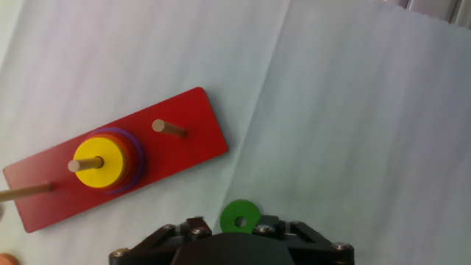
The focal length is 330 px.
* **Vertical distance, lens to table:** 28 cm
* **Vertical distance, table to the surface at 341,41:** 0 cm
